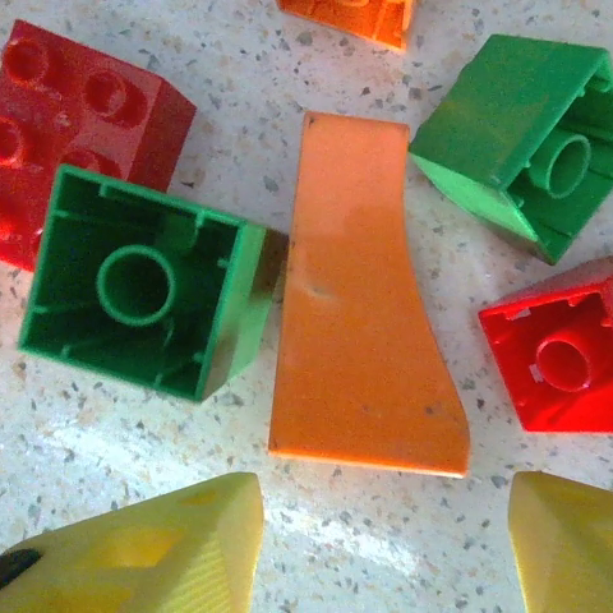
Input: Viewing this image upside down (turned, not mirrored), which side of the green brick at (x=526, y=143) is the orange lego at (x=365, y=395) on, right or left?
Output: right
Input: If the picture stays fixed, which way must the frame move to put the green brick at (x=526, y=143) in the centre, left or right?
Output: right
